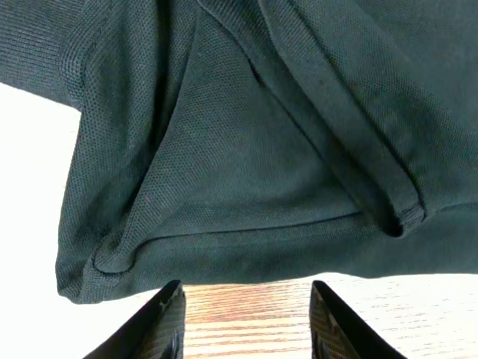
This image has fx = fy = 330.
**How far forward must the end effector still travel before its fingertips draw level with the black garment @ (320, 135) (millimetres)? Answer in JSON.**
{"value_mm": 70}

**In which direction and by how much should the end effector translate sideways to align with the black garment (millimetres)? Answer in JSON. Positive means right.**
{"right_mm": 32}

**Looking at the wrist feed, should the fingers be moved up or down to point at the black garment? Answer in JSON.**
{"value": "up"}

